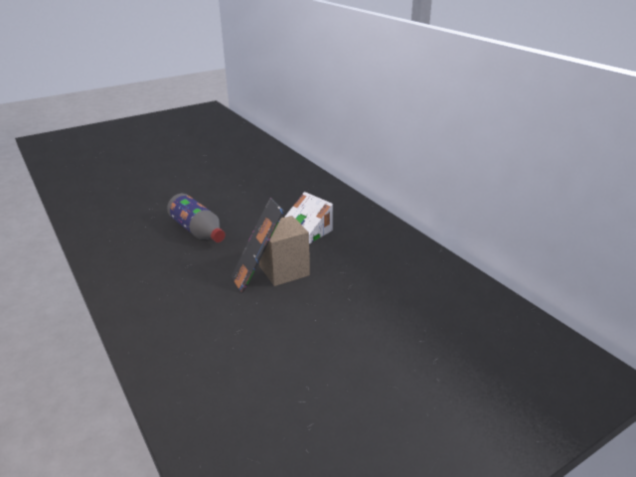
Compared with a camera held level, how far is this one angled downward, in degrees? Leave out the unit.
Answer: 32
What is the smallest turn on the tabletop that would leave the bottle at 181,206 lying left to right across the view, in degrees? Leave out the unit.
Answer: 50
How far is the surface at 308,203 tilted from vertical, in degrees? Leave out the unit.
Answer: 59
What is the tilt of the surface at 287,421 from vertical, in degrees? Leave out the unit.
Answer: 90
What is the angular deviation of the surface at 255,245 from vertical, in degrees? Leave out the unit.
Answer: 31
